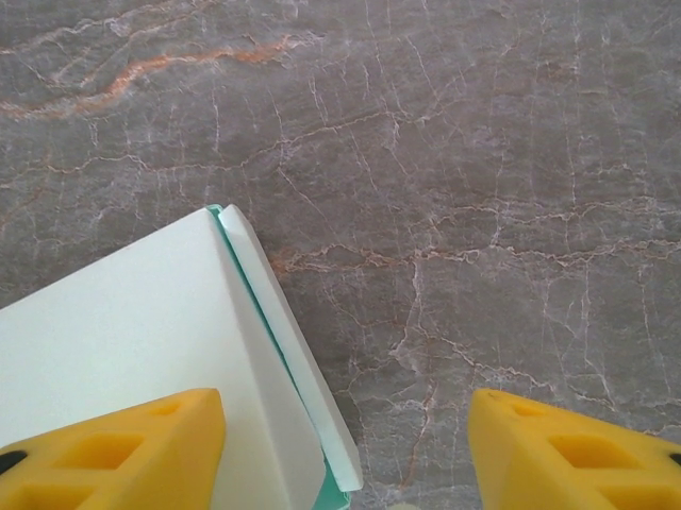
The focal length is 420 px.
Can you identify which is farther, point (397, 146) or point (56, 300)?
point (397, 146)

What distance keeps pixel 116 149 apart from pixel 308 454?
157mm

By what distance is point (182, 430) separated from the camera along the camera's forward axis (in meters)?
0.07

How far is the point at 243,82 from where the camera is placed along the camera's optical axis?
7.44 inches

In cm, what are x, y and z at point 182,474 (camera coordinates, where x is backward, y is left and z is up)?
(-7.3, 2.9, -4.0)

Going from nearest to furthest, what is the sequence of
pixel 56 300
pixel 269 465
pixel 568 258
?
1. pixel 269 465
2. pixel 56 300
3. pixel 568 258

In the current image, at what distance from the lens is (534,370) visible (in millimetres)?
168

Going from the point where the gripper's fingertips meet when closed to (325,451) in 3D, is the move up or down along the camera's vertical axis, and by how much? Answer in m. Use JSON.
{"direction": "down", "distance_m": 0.025}

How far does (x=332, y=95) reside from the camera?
186 millimetres

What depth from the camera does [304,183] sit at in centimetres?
18.2

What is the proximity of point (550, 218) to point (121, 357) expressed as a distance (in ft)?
0.55

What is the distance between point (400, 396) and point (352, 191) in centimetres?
8.8

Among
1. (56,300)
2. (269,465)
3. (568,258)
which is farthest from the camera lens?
(568,258)

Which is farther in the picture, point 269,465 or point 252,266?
point 252,266

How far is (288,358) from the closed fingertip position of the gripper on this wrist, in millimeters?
39

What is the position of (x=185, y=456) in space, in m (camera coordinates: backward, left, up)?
(-0.074, 0.029, -0.037)

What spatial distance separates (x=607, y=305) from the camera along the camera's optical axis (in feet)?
0.56

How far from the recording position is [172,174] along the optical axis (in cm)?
18.5

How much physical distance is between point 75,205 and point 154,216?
0.04m

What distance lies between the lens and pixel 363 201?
18.0 centimetres

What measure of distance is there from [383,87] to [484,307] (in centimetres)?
10.6

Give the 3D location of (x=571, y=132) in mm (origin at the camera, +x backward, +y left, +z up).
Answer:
(-179, -99, 52)

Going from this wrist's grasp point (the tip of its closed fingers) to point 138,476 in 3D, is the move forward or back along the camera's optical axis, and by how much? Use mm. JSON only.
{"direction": "back", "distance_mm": 34}

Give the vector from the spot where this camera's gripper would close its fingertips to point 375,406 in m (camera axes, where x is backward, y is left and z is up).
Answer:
(-0.076, -0.012, -0.028)

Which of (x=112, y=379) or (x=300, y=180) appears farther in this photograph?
(x=300, y=180)

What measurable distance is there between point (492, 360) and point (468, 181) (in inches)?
2.99

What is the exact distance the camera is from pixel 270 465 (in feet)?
0.33
